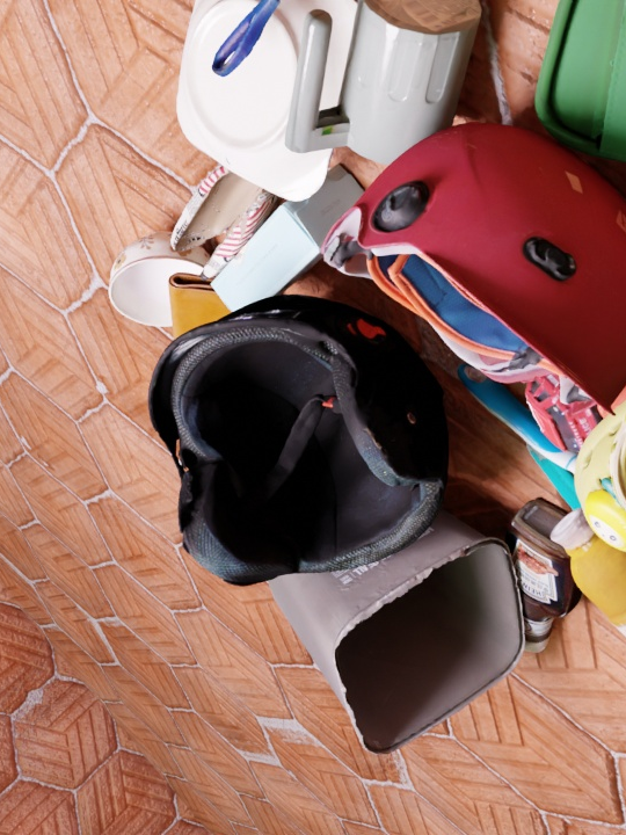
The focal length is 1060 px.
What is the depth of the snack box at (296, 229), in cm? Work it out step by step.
Edge pixels: (351, 174), (229, 309)
Real size ≈ 16.0 cm
Size in pixels = √((351 - 229)² + (309 - 174)²) = 182 px
Depth = focal length · real size / size in pixels = 1060 · 16.0 / 182 = 93.2 cm
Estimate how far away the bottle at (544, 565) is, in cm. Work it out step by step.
Edge pixels: (525, 503), (546, 645)
Real size ≈ 13.8 cm
Size in pixels = √((546 - 525)² + (645 - 503)²) = 144 px
Depth = focal length · real size / size in pixels = 1060 · 13.8 / 144 = 101.6 cm
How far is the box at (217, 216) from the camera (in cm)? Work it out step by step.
Edge pixels: (268, 192), (201, 276)
Real size ≈ 9.8 cm
Size in pixels = √((268 - 201)² + (276 - 192)²) = 107 px
Depth = focal length · real size / size in pixels = 1060 · 9.8 / 107 = 97.1 cm
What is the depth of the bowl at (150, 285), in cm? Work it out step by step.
Edge pixels: (170, 233), (124, 316)
Real size ≈ 9.8 cm
Size in pixels = √((170 - 124)² + (316 - 233)²) = 95 px
Depth = focal length · real size / size in pixels = 1060 · 9.8 / 95 = 109.3 cm
